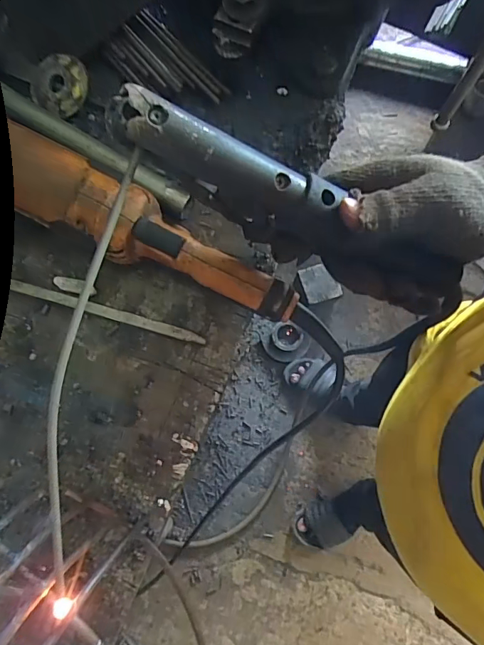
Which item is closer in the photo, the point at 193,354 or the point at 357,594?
the point at 193,354

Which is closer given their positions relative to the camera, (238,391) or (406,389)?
(406,389)

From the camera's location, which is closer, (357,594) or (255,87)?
(255,87)

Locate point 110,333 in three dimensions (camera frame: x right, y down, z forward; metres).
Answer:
(-0.107, 0.009, 0.362)

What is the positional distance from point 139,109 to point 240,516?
1.111m

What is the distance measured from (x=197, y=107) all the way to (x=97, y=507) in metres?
0.341

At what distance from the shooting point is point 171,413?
13.65 inches

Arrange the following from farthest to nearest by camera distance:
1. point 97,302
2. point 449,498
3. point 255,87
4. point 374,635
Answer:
point 374,635 > point 255,87 > point 97,302 > point 449,498

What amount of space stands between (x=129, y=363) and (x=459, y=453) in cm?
24.3

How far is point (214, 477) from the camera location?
1.162m

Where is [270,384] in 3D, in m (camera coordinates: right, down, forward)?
(0.077, 0.170, 1.213)

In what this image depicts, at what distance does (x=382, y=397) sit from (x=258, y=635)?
0.664m

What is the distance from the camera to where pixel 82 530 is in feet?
1.072

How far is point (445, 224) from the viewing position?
9.62 inches

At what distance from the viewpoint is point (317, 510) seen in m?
1.118

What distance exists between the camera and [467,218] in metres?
0.245

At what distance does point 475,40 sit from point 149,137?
1.084 m

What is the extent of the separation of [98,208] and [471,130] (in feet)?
3.652

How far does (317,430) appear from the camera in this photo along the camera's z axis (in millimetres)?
1184

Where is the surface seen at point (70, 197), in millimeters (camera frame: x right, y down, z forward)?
(-123, -89, 318)

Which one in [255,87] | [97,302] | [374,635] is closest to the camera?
[97,302]

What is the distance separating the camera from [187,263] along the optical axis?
0.332 m

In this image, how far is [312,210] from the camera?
0.814 ft
